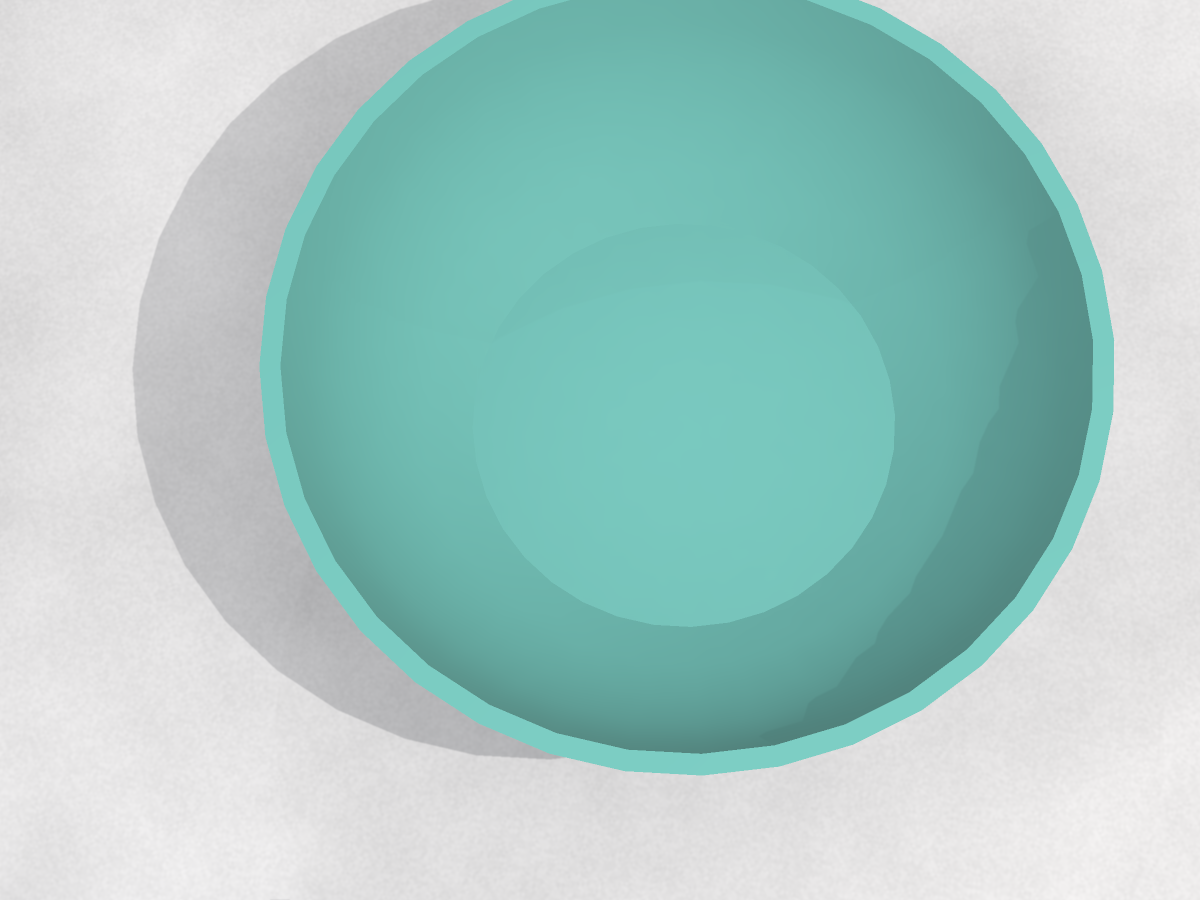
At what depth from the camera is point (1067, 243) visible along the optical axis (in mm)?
434

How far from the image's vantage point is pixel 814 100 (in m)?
0.46

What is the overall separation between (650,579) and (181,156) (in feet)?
0.33

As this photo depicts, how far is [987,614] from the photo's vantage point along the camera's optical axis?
1.384 ft

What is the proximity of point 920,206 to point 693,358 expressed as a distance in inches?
1.63

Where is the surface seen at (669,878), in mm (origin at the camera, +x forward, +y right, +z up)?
(444, 10, -63)

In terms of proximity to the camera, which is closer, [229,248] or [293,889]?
[293,889]

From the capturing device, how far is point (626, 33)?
453 millimetres

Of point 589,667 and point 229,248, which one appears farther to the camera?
point 229,248

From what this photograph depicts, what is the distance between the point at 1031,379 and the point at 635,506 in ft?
0.20

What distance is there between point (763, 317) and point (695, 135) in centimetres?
3.0

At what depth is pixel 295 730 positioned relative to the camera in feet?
1.48

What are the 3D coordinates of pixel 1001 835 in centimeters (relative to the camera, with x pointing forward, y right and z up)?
(44.5, 5.9, -5.7)

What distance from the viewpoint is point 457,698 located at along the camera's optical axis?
0.41 meters

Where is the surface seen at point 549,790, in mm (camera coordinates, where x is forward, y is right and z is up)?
(448, -7, -50)

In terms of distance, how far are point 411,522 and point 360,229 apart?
0.04 metres

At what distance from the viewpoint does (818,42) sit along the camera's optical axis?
451 mm

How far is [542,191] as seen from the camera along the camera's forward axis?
464mm

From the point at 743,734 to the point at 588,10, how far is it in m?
0.11

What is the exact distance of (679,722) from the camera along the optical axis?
0.43 meters
